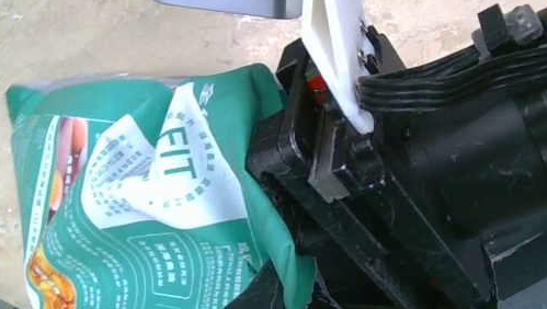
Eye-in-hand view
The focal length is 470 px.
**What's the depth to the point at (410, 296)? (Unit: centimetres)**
14.7 centimetres.

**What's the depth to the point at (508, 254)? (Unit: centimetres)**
46.9 centimetres.

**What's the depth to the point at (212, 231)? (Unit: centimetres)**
16.6 centimetres.

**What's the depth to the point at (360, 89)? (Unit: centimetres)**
12.4 centimetres.

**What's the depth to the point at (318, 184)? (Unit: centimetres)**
11.2 centimetres.

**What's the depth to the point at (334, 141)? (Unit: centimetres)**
11.7 centimetres.

